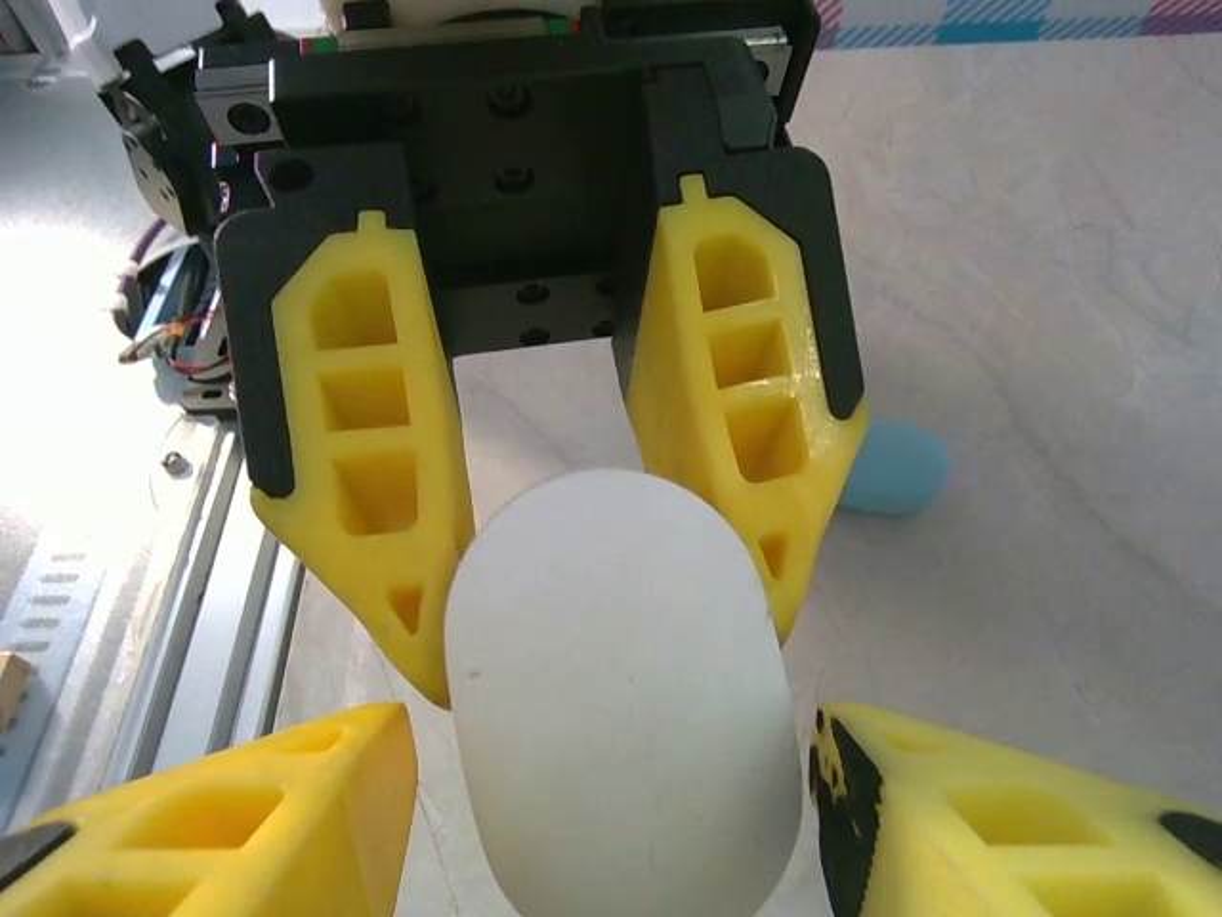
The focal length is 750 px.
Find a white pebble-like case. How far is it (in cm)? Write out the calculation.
Location: (621, 692)
Endpoints: (457, 726), (783, 676)
Apparent size = sqrt((783 - 457)**2 + (726 - 676)**2) = 330 px
Physical size ~ 3.8 cm
Depth = focal length * physical size / apparent size = 750 * 3.8 / 330 = 8.6 cm
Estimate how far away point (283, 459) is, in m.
0.09
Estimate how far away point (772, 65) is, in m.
0.12
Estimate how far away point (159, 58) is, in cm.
31.0
